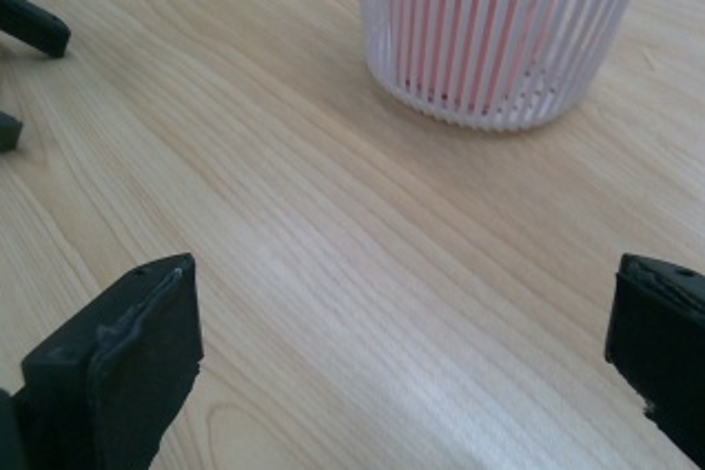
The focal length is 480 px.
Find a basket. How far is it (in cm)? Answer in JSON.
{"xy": [495, 49], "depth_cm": 19.8}
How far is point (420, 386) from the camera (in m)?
0.17
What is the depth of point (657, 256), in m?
0.20
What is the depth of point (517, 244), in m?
0.21
